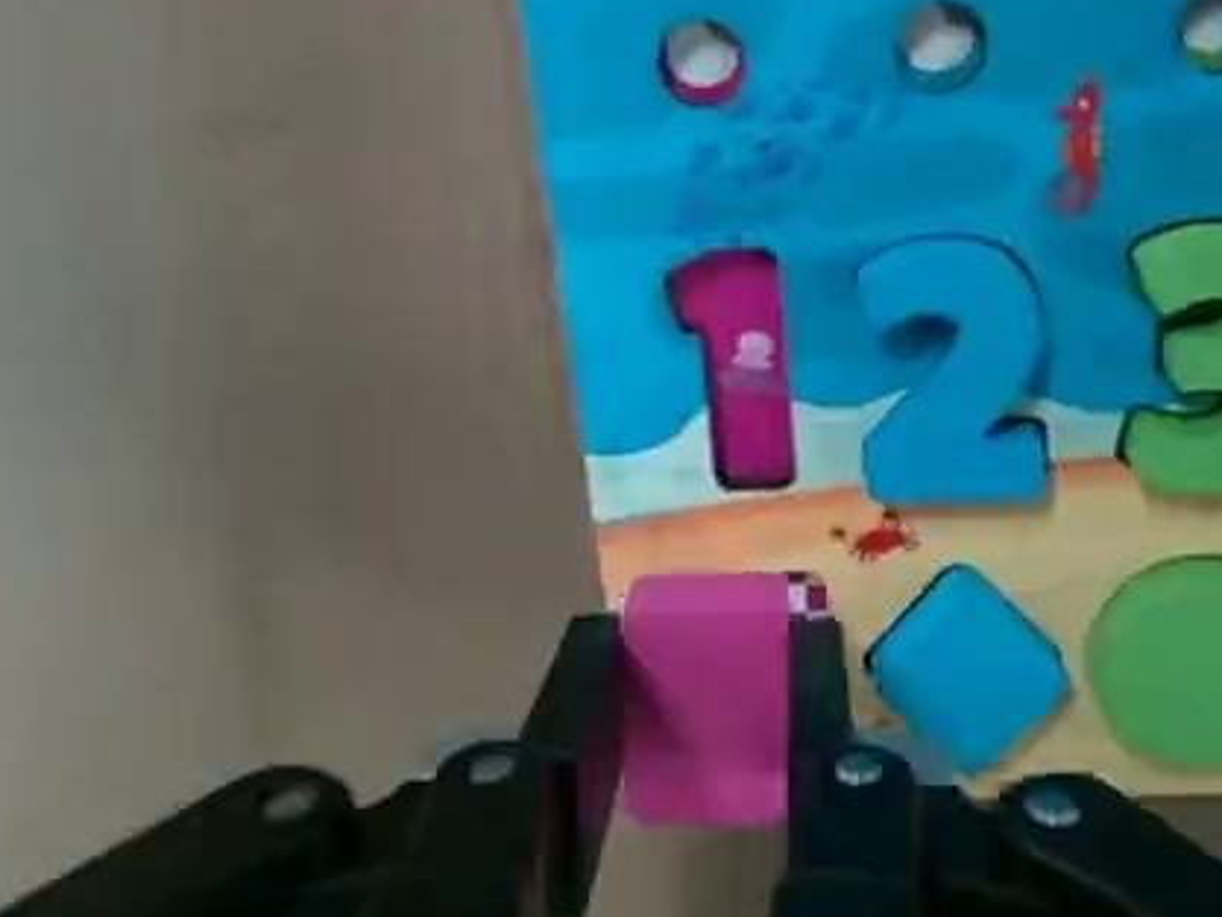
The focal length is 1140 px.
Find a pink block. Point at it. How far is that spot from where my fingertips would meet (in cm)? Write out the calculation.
Where the fingertips would meet: at (709, 678), depth ~ 15.6 cm
Pink block: at (701, 637), depth ~ 14.3 cm
Forward = object depth - fingertip depth = 14.3 - 15.6 = -1.3 cm
Right of the fingertips ~ 0.0 cm
Down from the fingertips ~ -0.9 cm
Distance = sqrt(forward**2 + right**2 + down**2) = sqrt((-1.3)**2 + 0.0**2 + (-0.9)**2) = 1.6 cm
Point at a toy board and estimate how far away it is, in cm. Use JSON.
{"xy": [1112, 51], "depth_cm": 13.9}
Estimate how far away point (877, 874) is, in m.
0.09
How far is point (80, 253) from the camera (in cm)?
17.6
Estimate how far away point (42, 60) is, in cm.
16.8
